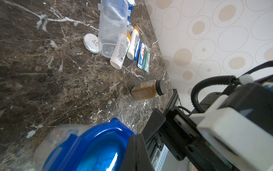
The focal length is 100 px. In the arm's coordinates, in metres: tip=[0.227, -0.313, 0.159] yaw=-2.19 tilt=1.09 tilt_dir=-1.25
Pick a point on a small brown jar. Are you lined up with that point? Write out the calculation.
Small brown jar: at (148, 90)
Spot straight below the gripper: (78, 130)
Error right in the image ~ 0.150 m
Error up in the image ~ 0.095 m
Image right, in the arm's axes = (cos(yaw), sin(yaw)) = (cos(-2.19), sin(-2.19)) = (-0.580, -0.814)
Image up, in the arm's axes = (-sin(yaw), cos(yaw)) = (0.814, -0.580)
Move = error right * image right + error up * image up = 0.150 * (-0.580, -0.814) + 0.095 * (0.814, -0.580) = (-0.010, -0.177) m
New position = tip + move = (0.227, -0.313) + (-0.010, -0.177) = (0.217, -0.490) m
Distance to move = sqrt((-0.010)**2 + (-0.177)**2) = 0.177 m
Lined up (within 0.02 m)? 0.177 >= 0.02, so no
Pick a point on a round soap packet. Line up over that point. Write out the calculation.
Round soap packet: at (90, 43)
Spot straight below the gripper: (78, 130)
Error right in the image ~ -0.009 m (as if seen from straight overhead; perspective puts the point's pixel right of the landing spot)
Error up in the image ~ 0.184 m
Image right, in the arm's axes = (cos(yaw), sin(yaw)) = (cos(-2.19), sin(-2.19)) = (-0.580, -0.814)
Image up, in the arm's axes = (-sin(yaw), cos(yaw)) = (0.814, -0.580)
Move = error right * image right + error up * image up = -0.009 * (-0.580, -0.814) + 0.184 * (0.814, -0.580) = (0.155, -0.099) m
New position = tip + move = (0.227, -0.313) + (0.155, -0.099) = (0.382, -0.412) m
Distance to move = sqrt(0.155**2 + (-0.099)**2) = 0.184 m
Lined up before moving (within 0.02 m)? 0.184 >= 0.02, so no
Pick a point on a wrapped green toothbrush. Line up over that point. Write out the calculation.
Wrapped green toothbrush: at (146, 60)
Spot straight below the gripper: (78, 130)
Error right in the image ~ 0.217 m
Error up in the image ~ 0.240 m
Image right, in the arm's axes = (cos(yaw), sin(yaw)) = (cos(-2.19), sin(-2.19)) = (-0.580, -0.814)
Image up, in the arm's axes = (-sin(yaw), cos(yaw)) = (0.814, -0.580)
Move = error right * image right + error up * image up = 0.217 * (-0.580, -0.814) + 0.240 * (0.814, -0.580) = (0.069, -0.316) m
New position = tip + move = (0.227, -0.313) + (0.069, -0.316) = (0.296, -0.629) m
Distance to move = sqrt(0.069**2 + (-0.316)**2) = 0.323 m
Lined up before moving (within 0.02 m)? 0.323 >= 0.02, so no
